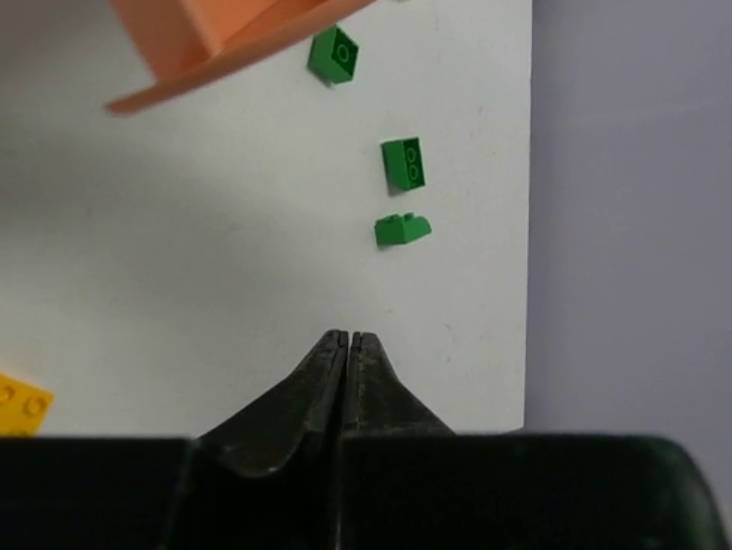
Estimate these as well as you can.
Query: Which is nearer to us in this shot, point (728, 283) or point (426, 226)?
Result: point (426, 226)
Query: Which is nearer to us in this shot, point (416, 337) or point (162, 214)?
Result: point (162, 214)
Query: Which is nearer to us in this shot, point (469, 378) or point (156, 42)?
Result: point (156, 42)
